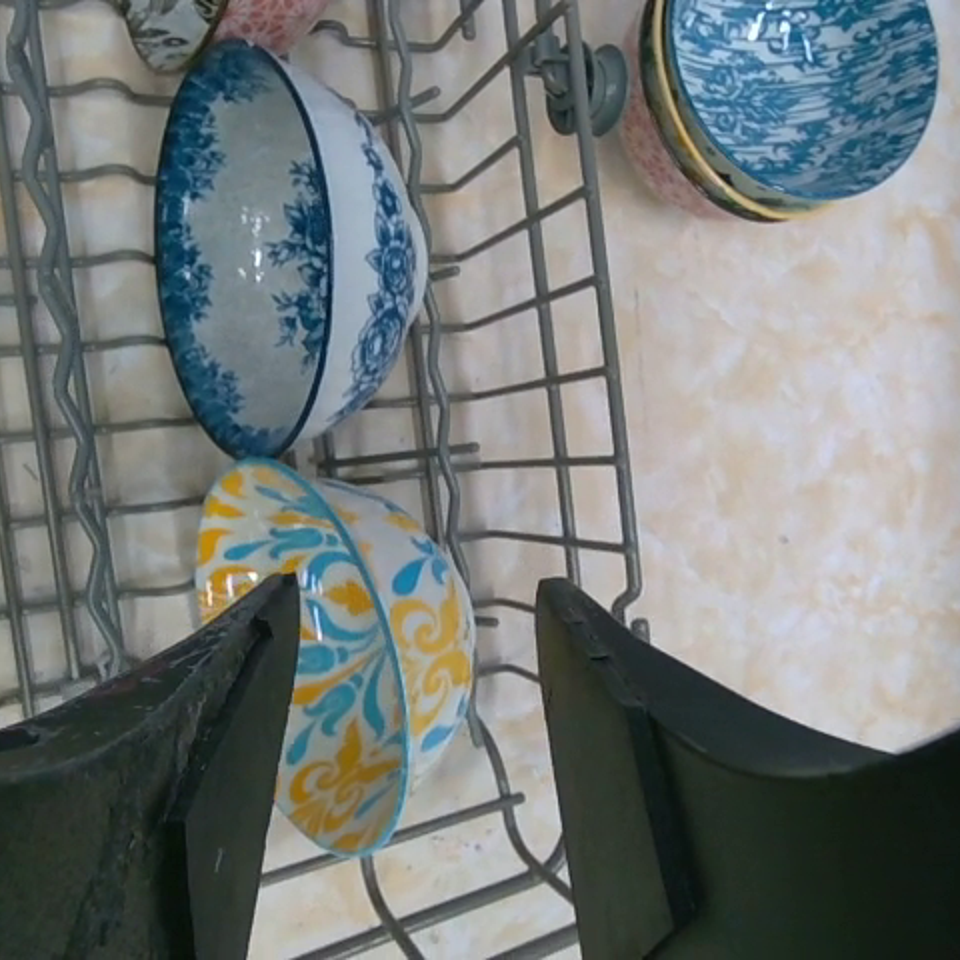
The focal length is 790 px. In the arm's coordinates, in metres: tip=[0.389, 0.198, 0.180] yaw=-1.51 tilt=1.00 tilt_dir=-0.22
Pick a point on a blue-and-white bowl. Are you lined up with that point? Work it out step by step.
Blue-and-white bowl: at (289, 241)
Where the gripper would land if lowered straight down: (254, 565)
Error right in the picture ≈ 0.005 m
Error up in the picture ≈ 0.117 m
Picture right, in the arm's axes = (cos(yaw), sin(yaw)) = (cos(-1.51), sin(-1.51)) = (0.061, -0.998)
Picture up, in the arm's axes = (-sin(yaw), cos(yaw)) = (0.998, 0.061)
Move = error right × picture right + error up × picture up = 0.005 × (0.061, -0.998) + 0.117 × (0.998, 0.061) = (0.117, 0.002) m
Goal = tip + move = (0.389, 0.198) + (0.117, 0.002) = (0.506, 0.200) m
Length of the move = √(0.117² + 0.002²) = 0.117 m
Lined up (within 0.02 m)? 0.117 ≥ 0.02, so no
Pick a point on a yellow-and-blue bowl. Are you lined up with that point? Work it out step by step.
Yellow-and-blue bowl: at (349, 683)
Where the gripper would land if lowered straight down: (254, 565)
Error right in the picture ≈ 0.032 m
Error up in the picture ≈ -0.042 m
Picture right, in the arm's axes = (cos(yaw), sin(yaw)) = (cos(-1.51), sin(-1.51)) = (0.061, -0.998)
Picture up, in the arm's axes = (-sin(yaw), cos(yaw)) = (0.998, 0.061)
Move = error right × picture right + error up × picture up = 0.032 × (0.061, -0.998) + (-0.042) × (0.998, 0.061) = (-0.040, -0.034) m
Goal = tip + move = (0.389, 0.198) + (-0.040, -0.034) = (0.349, 0.164) m
Length of the move = √((-0.040)² + (-0.034)²) = 0.052 m
Lined up (within 0.02 m)? 0.052 ≥ 0.02, so no
